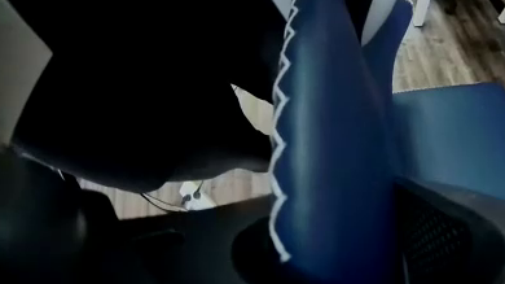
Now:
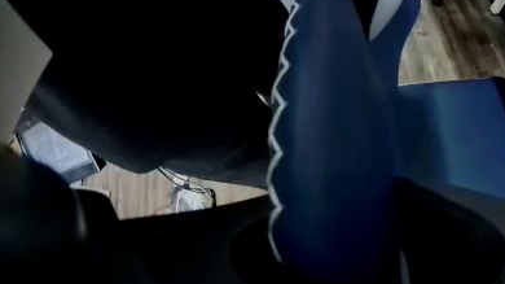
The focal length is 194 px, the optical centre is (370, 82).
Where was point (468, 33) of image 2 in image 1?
[479, 41]
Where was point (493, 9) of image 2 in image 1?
[501, 19]
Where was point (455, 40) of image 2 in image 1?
[468, 47]
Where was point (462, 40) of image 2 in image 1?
[475, 48]
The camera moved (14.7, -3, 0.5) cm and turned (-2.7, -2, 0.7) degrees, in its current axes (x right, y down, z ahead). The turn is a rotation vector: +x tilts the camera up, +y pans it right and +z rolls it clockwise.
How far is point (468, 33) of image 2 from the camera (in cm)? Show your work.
In image 1: (479, 41)
Lens distortion: too large to triangulate
Depth ~ 111.4 cm
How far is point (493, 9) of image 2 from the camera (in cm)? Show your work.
In image 1: (501, 19)
Lens distortion: too large to triangulate
Depth ~ 118.3 cm
